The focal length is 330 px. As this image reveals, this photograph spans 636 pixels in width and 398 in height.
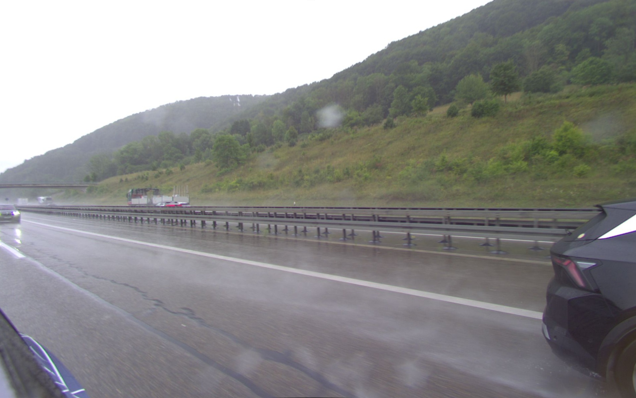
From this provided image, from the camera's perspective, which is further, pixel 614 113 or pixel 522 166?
pixel 614 113

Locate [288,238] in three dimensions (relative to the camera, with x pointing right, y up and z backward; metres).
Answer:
(-1.05, -1.65, -13.76)

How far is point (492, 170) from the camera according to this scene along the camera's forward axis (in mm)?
33044

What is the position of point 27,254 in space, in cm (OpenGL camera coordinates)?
(-878, -170, -1017)

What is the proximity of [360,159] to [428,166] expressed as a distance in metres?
15.0

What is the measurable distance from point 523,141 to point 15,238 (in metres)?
46.1

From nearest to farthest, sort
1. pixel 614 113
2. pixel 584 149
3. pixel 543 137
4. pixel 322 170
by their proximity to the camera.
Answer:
1. pixel 584 149
2. pixel 543 137
3. pixel 614 113
4. pixel 322 170

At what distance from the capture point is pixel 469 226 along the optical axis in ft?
30.7

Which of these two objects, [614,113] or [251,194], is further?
[251,194]

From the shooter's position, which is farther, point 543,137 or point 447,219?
point 543,137

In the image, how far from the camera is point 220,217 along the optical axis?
21.1m

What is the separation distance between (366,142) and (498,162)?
30931mm

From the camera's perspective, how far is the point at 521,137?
133ft

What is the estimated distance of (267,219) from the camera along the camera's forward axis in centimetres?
1506

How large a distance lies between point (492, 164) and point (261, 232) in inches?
1077

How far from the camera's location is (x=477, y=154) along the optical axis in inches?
1584

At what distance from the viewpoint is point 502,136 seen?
139 feet

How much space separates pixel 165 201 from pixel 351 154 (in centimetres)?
3105

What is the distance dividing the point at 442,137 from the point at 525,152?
1608cm

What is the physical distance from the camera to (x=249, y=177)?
68962 millimetres

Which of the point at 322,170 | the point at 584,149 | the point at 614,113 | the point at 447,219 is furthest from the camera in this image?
the point at 322,170

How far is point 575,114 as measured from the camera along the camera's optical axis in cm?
4047

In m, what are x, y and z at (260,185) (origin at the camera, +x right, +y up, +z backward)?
(-9.27, 2.20, -58.44)
